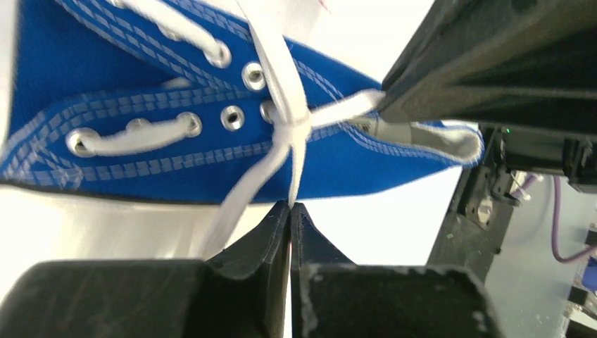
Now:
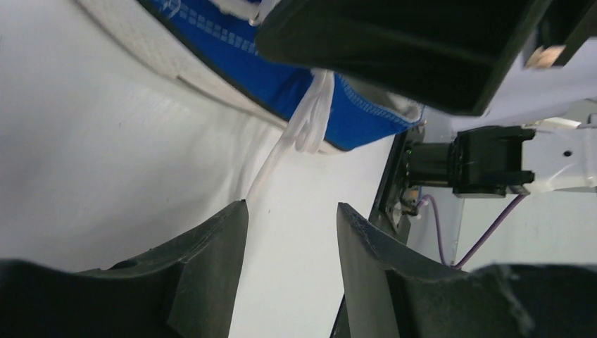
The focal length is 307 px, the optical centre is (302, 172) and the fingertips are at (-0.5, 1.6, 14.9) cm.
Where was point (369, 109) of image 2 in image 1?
[399, 152]
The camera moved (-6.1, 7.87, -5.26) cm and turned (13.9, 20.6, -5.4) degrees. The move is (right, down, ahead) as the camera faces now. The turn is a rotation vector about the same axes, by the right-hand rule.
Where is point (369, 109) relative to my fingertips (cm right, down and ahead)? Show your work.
Same point in image 1: (399, 152)
Lens distortion: small
Corrected for the turn = (399, 152) rotated by (-13.9, -20.6, 5.4) degrees = (284, 231)
Shift in y = 231 - 109 = 122 px
Pixels from centre = 231 - 172 = 59 px
Depth = (focal length * move down - pixels from centre * move ahead) / shift = (307 * 7.87 - 59 * (-5.26)) / 122 = (2416.09 - (-310.34)) / 122 = 2726.43 / 122 = 22.3 cm
Right of the camera = (x - centre x) * depth / focal length = (369 - 302) * 22.3 / 307 = 4.9 cm
Down from the camera = (y - centre y) * depth / focal length = (109 - 172) * 22.3 / 307 = -4.6 cm
Offset = (right, down, depth) - fingertips = (4.9, -4.6, 22.3) - (-0.5, 1.6, 14.9) = (5.4, -6.2, 7.4) cm
Would closing now pinch that exact spot? no
